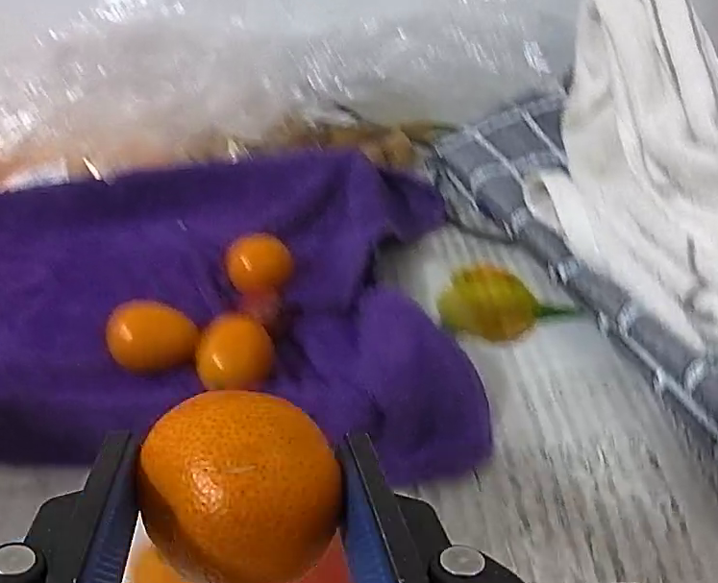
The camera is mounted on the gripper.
Query: When you look at this photo, can you tell me which of the two, the spot at (x=517, y=498) or the spot at (x=562, y=280), is positioned farther away from the camera that took it? Answer in a sentence.
Result: I think the spot at (x=562, y=280).
Query: Give the depth of the tabletop at (x=591, y=510) relative to the camera. Give it in centimetres. Tell me briefly.
Result: About 19.8cm.
Query: What's the range from the camera to the mandarin at (x=240, y=493)? Give it in centimetres. Answer in a sentence.
Result: It's roughly 9.5cm from the lens.
